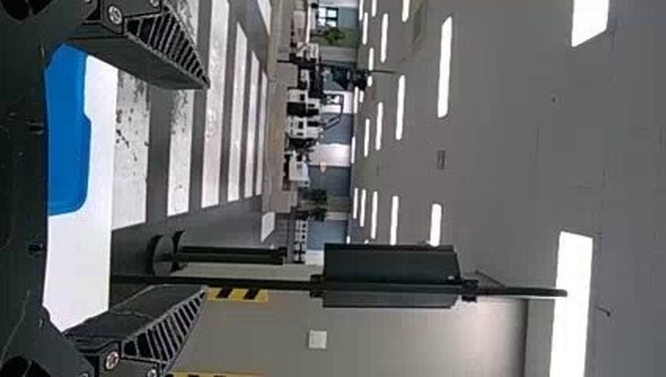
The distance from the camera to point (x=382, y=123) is 8.21 meters.
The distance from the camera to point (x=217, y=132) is 3.51 meters.
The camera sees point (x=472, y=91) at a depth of 3.54 meters.
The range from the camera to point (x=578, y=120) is 2.06 meters.
